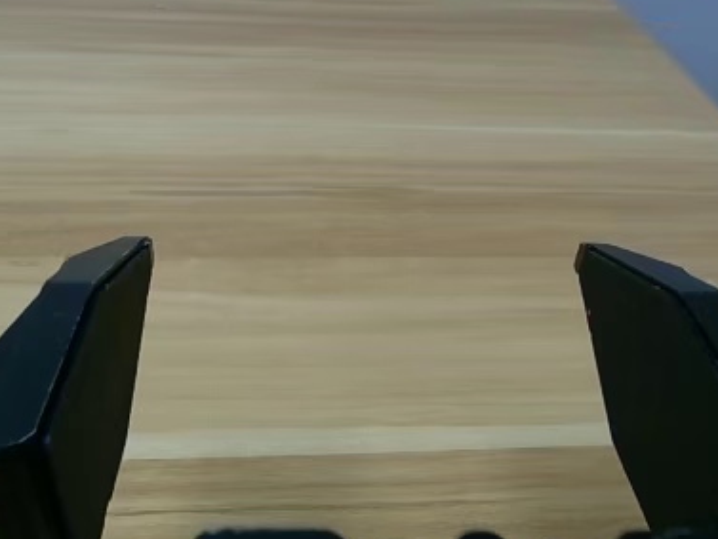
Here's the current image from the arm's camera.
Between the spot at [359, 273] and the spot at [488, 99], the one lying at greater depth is the spot at [488, 99].
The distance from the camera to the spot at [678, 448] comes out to 10 cm.
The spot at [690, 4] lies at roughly 127 cm from the camera.
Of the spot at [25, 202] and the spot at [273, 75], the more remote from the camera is the spot at [273, 75].
